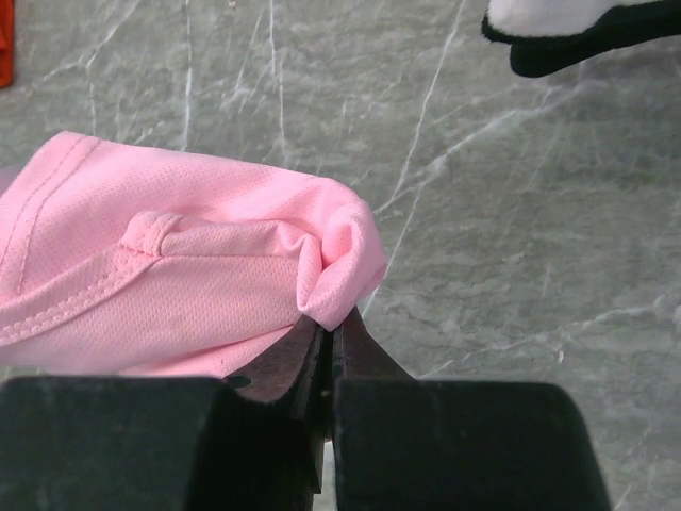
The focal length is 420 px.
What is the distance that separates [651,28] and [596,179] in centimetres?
16.5

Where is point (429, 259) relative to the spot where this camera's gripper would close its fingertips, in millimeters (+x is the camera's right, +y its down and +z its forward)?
(75, -13, 211)

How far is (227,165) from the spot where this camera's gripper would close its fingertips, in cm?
6.3

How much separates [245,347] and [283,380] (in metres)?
0.078

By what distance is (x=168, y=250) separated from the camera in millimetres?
138

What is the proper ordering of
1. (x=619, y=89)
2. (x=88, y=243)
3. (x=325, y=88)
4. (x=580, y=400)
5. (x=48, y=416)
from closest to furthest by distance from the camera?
(x=48, y=416)
(x=88, y=243)
(x=580, y=400)
(x=619, y=89)
(x=325, y=88)

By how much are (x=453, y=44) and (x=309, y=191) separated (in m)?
0.313

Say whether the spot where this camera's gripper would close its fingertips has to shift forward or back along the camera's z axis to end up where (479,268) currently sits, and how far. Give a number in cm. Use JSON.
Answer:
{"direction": "forward", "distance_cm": 20.0}

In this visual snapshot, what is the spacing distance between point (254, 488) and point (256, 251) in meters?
0.104

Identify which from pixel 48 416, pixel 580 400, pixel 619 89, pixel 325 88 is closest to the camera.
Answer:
pixel 48 416

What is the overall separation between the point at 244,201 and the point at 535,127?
29.7 cm

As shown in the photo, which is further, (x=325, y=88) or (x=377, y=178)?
(x=325, y=88)

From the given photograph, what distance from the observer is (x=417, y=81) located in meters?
0.385

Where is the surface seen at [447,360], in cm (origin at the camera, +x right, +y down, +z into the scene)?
(8.1, 8.8, 34.5)

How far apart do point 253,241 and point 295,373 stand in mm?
73

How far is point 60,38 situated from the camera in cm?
50.5

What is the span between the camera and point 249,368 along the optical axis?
0.083 meters

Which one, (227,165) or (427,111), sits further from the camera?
(427,111)

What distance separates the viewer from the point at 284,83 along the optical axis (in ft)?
1.377

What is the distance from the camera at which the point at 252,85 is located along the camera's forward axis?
1.406 feet

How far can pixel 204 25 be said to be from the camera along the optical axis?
1.491ft

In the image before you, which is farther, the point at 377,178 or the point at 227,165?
the point at 377,178

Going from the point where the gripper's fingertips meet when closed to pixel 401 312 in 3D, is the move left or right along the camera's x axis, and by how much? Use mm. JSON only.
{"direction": "right", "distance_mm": 51}

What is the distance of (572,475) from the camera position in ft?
0.096

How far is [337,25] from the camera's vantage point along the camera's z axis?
0.414 m

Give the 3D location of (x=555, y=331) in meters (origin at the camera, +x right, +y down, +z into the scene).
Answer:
(0.163, 0.062, 0.328)

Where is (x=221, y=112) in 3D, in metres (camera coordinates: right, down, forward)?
(-0.132, -0.146, 0.433)
